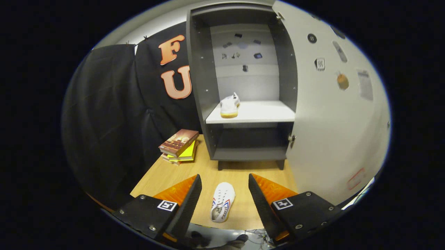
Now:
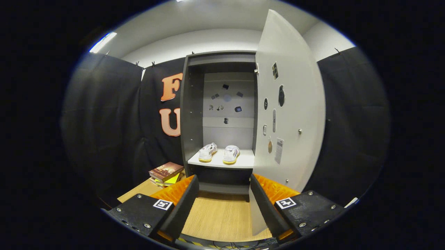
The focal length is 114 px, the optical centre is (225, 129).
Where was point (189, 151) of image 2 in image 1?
[206, 108]
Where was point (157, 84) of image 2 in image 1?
[154, 52]
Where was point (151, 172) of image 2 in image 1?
[161, 147]
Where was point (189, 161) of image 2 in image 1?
[207, 120]
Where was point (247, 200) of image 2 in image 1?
[281, 167]
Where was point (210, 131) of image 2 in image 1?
[226, 82]
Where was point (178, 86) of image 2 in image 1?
[178, 47]
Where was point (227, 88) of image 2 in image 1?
[241, 36]
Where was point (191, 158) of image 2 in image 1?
[210, 116]
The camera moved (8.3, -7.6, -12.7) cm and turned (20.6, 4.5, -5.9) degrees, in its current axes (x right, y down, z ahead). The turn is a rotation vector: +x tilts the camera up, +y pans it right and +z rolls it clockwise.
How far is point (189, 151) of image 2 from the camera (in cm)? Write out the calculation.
In image 1: (206, 108)
Lens distortion: small
With the camera's turn undone = (206, 108) rotated by (-20.6, -4.5, 5.9) degrees = (197, 147)
Shift in x = 197 - 189 = 8 px, too small to triangulate
Depth by eye: about 55.4 cm
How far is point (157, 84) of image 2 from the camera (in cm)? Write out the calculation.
In image 1: (154, 52)
Lens distortion: too large to triangulate
Depth by eye: about 91.5 cm
